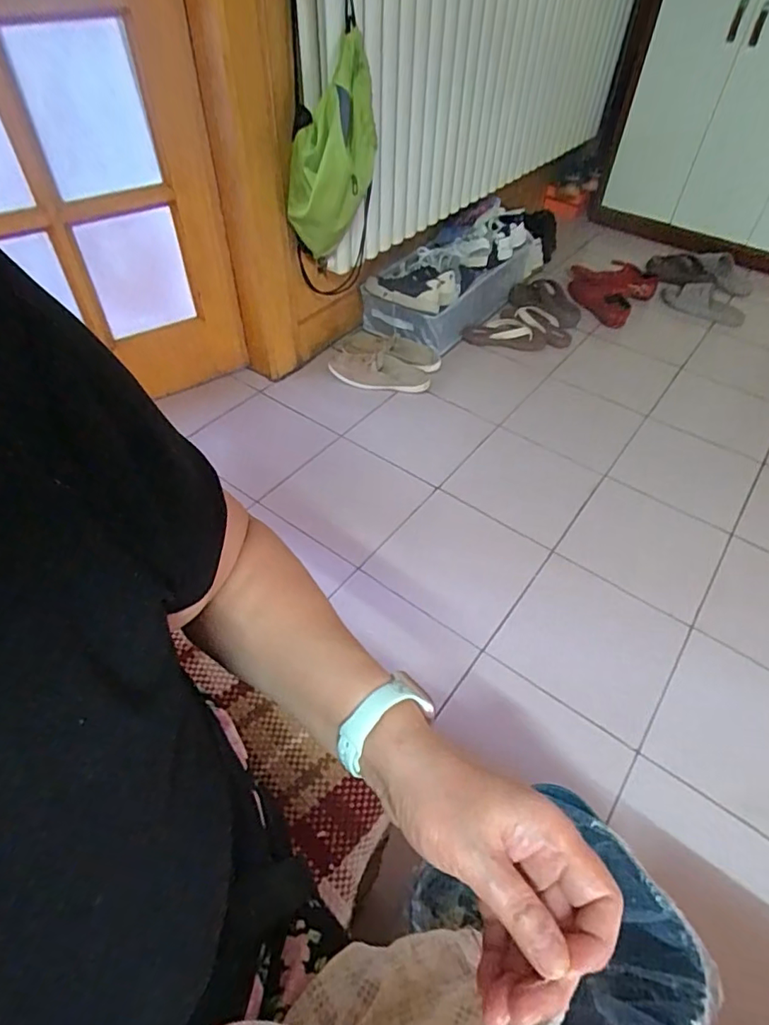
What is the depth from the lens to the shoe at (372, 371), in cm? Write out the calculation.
Opposite edges: (327, 367), (429, 376)
Actual size across the view ≈ 28.9 cm
Apparent size = √((429 - 327)² + (376 - 367)²) = 102 px
Focal length ≈ 550 px
Depth = focal length · actual size / apparent size = 550 · 28.9 / 102 = 155.8 cm
